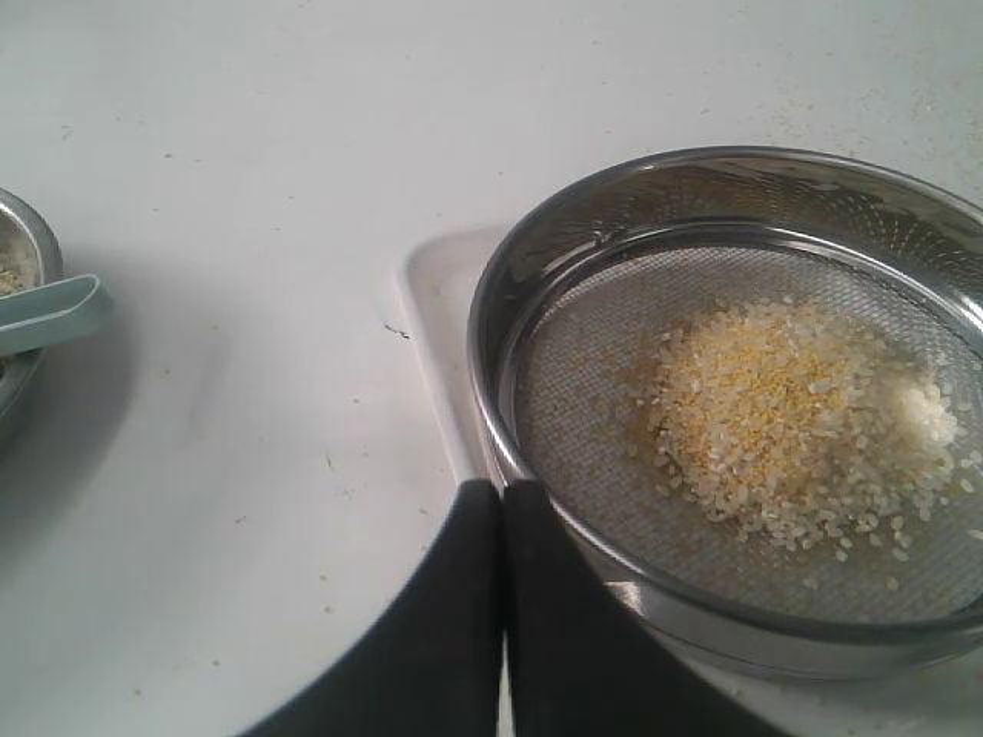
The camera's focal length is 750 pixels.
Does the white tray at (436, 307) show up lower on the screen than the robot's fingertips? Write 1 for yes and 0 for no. 0
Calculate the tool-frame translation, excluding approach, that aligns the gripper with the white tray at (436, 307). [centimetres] Left 2.5 centimetres, down 3.4 centimetres
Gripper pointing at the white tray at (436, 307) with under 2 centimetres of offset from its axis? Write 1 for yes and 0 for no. 0
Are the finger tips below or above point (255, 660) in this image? Above
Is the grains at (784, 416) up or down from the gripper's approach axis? Down
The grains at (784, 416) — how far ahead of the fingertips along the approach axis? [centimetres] Roughly 14.6 centimetres
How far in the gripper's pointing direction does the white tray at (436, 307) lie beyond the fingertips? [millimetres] Roughly 216 millimetres
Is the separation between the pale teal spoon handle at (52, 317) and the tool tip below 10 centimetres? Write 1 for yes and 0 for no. 0
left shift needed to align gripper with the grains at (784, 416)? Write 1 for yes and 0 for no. 0
